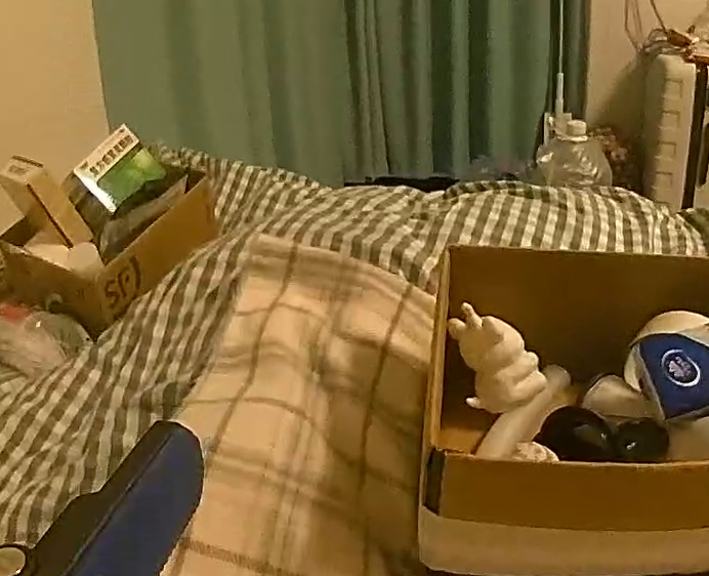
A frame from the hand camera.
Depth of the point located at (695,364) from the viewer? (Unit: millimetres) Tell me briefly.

About 324 millimeters.

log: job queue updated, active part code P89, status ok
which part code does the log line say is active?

it's P89

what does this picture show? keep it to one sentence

it shows a bed with patterned covers and a couple of open boxes of household bits on top, in front of a green curtain.

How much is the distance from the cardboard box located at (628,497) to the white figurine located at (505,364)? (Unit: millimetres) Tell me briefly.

About 155 millimeters apart.

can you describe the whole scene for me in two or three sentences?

two open cardboard boxes full of odds and ends sit on a bed with checked and plaid bedding. green curtains hang behind it, with a clear plastic bottle nearby. part of a dark blue and black gripper pokes in at the lower left.

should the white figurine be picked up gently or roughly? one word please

gently

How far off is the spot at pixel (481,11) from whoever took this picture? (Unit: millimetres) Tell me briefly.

Depth: 2207 millimeters.

